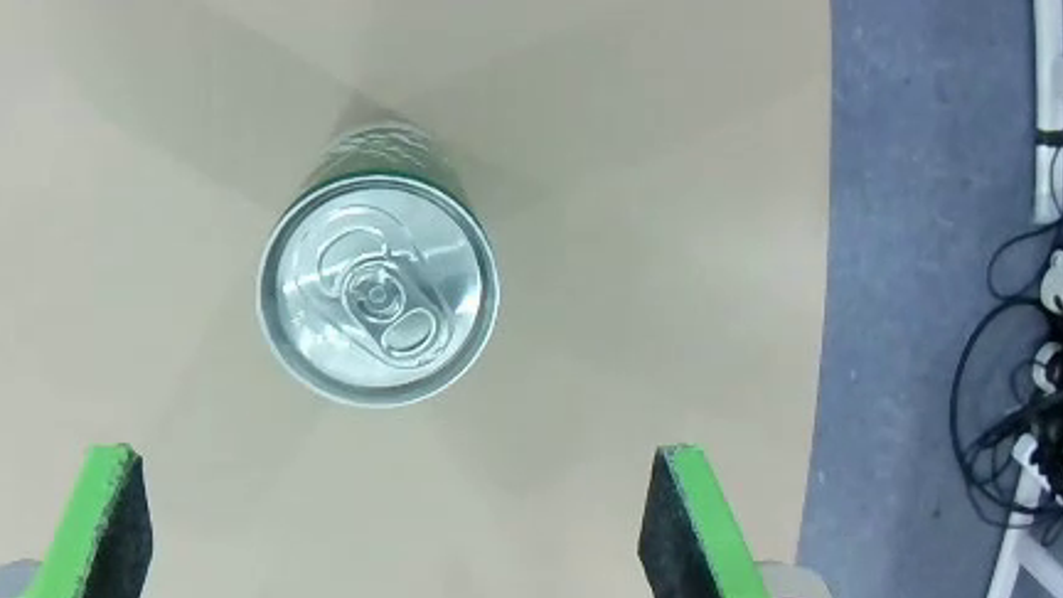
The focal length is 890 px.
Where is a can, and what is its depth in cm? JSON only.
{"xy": [377, 299], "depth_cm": 19.1}
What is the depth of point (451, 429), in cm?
34.1
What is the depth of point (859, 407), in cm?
131.2
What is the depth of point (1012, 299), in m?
1.271
